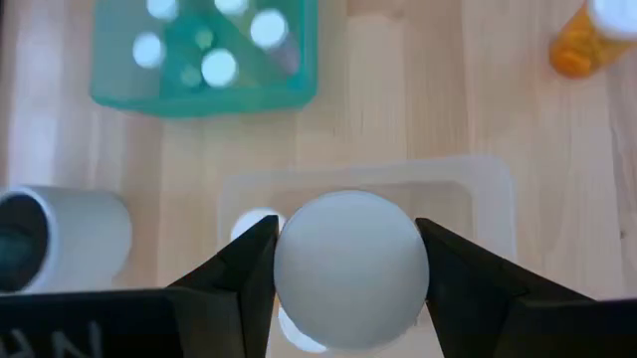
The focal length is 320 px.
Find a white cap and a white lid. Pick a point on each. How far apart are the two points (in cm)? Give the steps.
White cap: at (611, 25), depth ≈ 18.2 cm
White lid: at (269, 28), depth ≈ 24.1 cm
Difference across the image ≈ 20.6 cm
Depth difference = 24.1 - 18.2 = 5.9 cm
Distance = √(difference across the image² + depth difference²) = √(20.6² + 5.9²) = 21.4 cm
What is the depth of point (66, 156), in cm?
36.1
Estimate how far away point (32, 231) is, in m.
0.264
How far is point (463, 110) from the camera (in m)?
0.264
